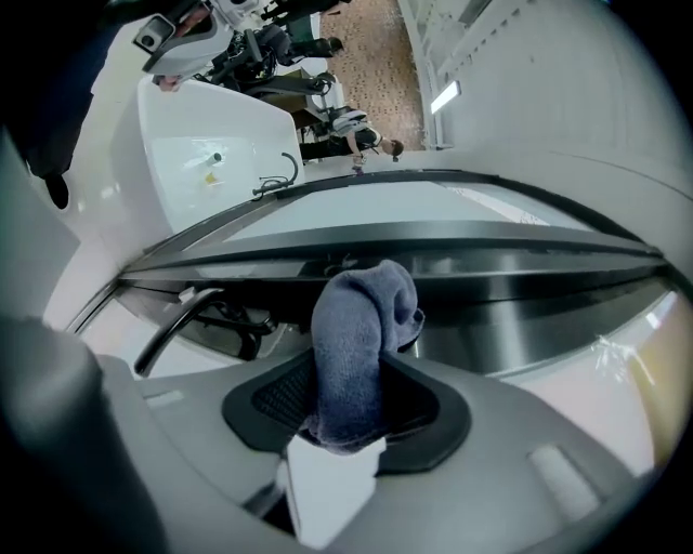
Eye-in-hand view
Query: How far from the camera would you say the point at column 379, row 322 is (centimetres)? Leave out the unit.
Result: 10.3
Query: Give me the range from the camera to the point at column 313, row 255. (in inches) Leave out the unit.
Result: 7.6
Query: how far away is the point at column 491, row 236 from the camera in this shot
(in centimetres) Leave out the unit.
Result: 15.3
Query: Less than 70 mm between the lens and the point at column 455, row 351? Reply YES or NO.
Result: NO
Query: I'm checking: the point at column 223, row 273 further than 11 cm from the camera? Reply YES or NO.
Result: YES
